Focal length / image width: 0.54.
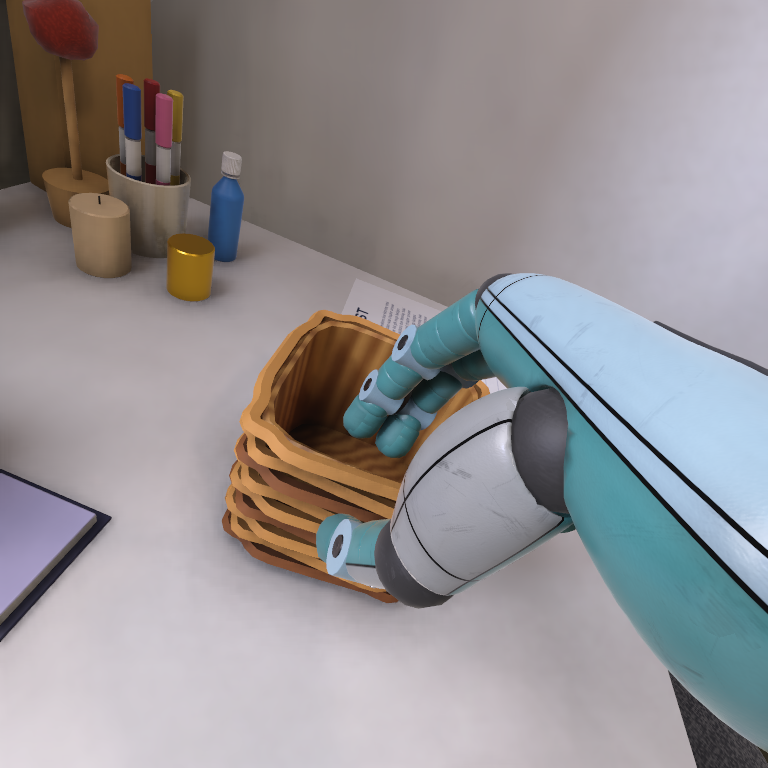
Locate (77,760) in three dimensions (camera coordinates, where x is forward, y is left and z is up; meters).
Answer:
(0.172, 0.124, -0.152)

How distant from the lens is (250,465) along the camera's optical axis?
208mm

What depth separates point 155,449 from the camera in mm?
283

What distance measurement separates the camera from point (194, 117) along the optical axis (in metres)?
0.57

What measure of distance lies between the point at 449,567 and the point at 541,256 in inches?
22.53

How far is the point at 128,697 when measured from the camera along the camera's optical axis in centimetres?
19.1

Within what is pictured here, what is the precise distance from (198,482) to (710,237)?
2.105 feet

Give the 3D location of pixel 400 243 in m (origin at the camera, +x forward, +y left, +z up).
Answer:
(0.616, -0.024, 0.203)

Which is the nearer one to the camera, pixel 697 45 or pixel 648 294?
pixel 697 45

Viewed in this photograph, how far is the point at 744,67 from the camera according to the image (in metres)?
0.44

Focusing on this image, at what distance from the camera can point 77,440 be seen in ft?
0.89

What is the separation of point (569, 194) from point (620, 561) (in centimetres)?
57.9

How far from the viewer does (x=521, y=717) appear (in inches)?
9.45

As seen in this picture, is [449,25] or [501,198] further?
[501,198]

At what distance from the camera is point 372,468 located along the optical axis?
328 mm

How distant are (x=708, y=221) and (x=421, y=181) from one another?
359 millimetres

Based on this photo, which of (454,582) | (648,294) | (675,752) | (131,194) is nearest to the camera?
(454,582)

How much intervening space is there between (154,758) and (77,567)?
0.318 ft

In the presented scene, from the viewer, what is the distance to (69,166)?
43.9 centimetres

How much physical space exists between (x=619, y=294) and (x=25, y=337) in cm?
66.6

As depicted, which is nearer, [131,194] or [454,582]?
[454,582]

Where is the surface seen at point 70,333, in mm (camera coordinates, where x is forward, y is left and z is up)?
(330, 243, 39)

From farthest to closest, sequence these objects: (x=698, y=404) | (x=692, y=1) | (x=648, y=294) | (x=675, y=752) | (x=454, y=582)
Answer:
(x=648, y=294) > (x=692, y=1) > (x=675, y=752) > (x=454, y=582) > (x=698, y=404)
